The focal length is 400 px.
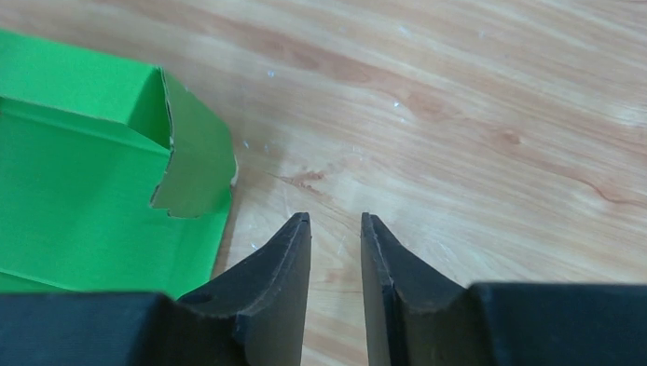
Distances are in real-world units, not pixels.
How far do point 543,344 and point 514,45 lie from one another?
0.705 feet

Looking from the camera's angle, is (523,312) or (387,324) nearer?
(523,312)

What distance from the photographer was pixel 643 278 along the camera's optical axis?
0.665 feet

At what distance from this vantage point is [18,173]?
0.218 metres

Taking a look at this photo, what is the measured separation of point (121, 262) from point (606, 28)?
287mm

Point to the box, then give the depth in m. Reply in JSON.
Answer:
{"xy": [65, 188], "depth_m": 0.217}

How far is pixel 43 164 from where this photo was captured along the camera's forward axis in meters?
0.218

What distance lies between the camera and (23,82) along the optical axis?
134 mm

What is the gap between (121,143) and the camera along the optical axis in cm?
21.6

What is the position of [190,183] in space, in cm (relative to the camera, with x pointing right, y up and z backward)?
(-5.5, 0.0, -16.6)

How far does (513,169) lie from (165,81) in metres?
0.171

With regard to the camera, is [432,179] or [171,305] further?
[432,179]

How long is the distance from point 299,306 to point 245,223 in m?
0.107

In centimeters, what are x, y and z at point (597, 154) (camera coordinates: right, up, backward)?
(14.5, 1.5, -20.5)

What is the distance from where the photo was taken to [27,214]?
0.218 meters

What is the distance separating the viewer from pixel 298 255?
0.355ft

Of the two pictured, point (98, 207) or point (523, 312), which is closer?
point (523, 312)

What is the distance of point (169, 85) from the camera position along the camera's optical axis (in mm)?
143
